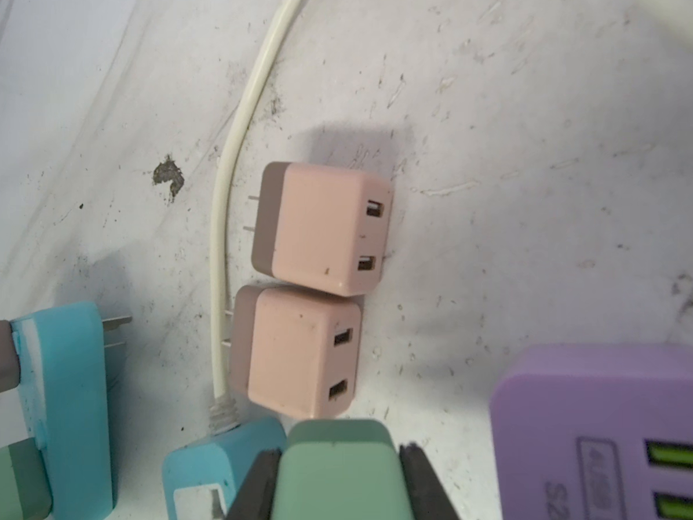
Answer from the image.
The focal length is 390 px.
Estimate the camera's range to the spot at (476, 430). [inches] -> That's 5.1 in.
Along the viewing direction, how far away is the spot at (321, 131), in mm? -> It's about 166 mm away.
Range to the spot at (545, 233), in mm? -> 119 mm or so.
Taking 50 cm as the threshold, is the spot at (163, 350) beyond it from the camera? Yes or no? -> No.
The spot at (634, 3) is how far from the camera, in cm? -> Around 10.7 cm.
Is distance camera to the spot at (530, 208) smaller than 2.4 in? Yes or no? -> No.
